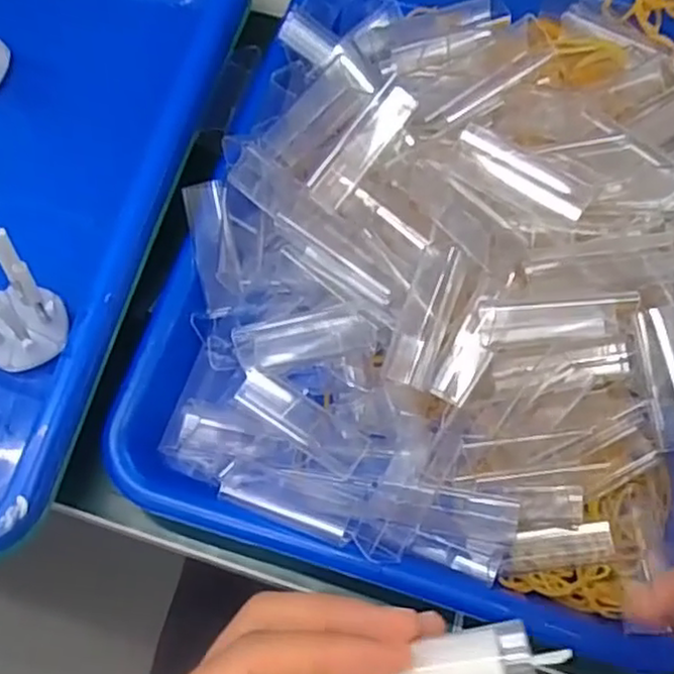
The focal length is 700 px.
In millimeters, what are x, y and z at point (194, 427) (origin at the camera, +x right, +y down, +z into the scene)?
(-60, 38, 286)

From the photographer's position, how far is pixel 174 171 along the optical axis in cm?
33.0

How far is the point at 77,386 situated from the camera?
0.915ft

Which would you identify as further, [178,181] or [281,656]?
[178,181]

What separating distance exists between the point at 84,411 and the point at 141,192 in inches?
3.94

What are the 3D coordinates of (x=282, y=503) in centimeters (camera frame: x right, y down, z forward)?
(-2.4, 7.1, 29.1)

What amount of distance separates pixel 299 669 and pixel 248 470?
0.382 feet

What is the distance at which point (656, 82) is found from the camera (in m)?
0.355

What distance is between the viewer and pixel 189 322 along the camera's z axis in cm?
31.2

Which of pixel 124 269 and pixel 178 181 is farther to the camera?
pixel 178 181

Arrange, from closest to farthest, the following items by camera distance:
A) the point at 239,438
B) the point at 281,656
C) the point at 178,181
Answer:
the point at 281,656 < the point at 239,438 < the point at 178,181

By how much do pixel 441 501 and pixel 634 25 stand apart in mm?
261

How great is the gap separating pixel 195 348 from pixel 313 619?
5.87 inches

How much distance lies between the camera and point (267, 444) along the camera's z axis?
0.965 ft

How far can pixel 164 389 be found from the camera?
0.988ft

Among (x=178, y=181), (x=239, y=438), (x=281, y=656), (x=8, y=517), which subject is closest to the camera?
(x=281, y=656)

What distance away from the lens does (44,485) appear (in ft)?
0.862

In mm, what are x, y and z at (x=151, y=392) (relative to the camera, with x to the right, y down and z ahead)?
(-81, 24, 296)

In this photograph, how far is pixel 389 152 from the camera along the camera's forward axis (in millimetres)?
309

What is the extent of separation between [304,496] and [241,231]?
0.120m

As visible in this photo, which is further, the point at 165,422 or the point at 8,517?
the point at 165,422

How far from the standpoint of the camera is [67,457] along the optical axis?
0.900 ft
